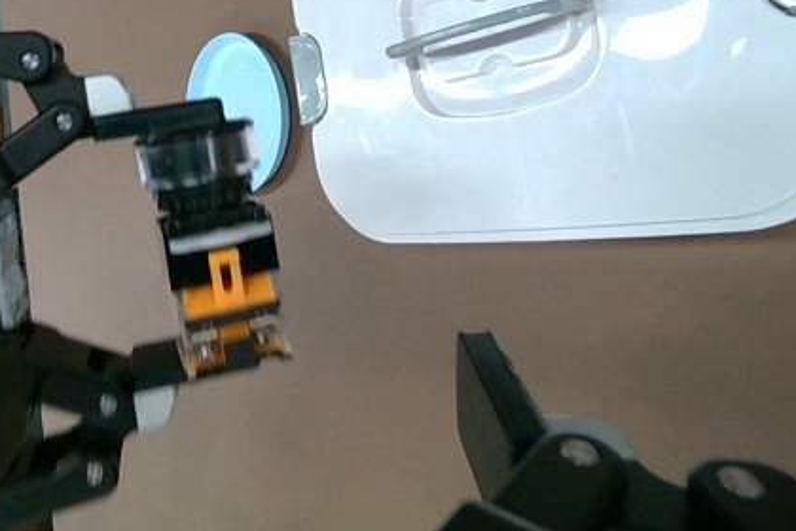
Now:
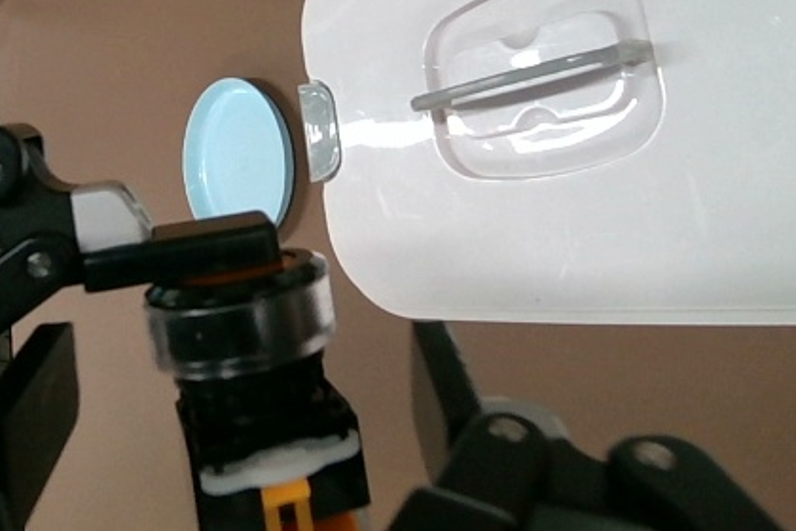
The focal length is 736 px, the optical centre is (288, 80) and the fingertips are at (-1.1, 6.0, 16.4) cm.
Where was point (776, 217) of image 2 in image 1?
[690, 143]
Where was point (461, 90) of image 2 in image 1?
[431, 37]
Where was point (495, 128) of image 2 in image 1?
[461, 72]
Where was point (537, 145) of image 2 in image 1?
[496, 86]
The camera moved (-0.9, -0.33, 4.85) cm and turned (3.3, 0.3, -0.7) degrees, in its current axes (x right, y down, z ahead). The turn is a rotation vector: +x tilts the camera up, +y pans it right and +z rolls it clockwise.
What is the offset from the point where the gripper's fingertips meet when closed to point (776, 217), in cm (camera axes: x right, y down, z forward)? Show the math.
Match in image 1: (690, 143)
Lens distortion: small
Without the rotation = (690, 143) rotated by (-3.3, -0.3, 0.7) degrees = (687, 191)
Parallax in x = 687 - 776 = -89 px
Pixels from centre = 687 - 288 = 399 px
Depth = (focal length * move right - pixels from centre * move ahead) / parallax = (736 * (-0.9) - 399 * 4.85) / (-89) = (-662.4 - 1935.15) / (-89) = -2597.55 / (-89) = 29.2 cm
Right of the camera: about 19.6 cm
Down from the camera: about 5.5 cm
From the fingertips = (right, down, depth) - fingertips = (19.6, 5.5, 29.2) - (-1.1, 6.0, 16.4) = (20.7, -0.5, 12.8) cm
If I closed now, would that point be between the fingertips? no
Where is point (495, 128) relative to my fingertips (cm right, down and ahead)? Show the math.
Match in image 1: (461, 72)
Lens distortion: small
Without the rotation = (461, 72) rotated by (-3.3, -0.3, 0.7) degrees = (457, 116)
Parallax in x = 457 - 495 = -38 px
Pixels from centre = 457 - 288 = 169 px
Depth = (focal length * move right - pixels from centre * move ahead) / parallax = (736 * (-0.9) - 169 * 4.85) / (-38) = (-662.4 - 819.65) / (-38) = -1482.05 / (-38) = 39.0 cm
Right of the camera = (x - centre x) * depth / focal length = (495 - 288) * 39.0 / 736 = 11.0 cm
Down from the camera = (y - centre y) * depth / focal length = (128 - 80) * 39.0 / 736 = 2.5 cm
From the fingertips = (right, down, depth) - fingertips = (11.0, 2.5, 39.0) - (-1.1, 6.0, 16.4) = (12.1, -3.5, 22.6) cm
If I closed now, would that point be between the fingertips? no
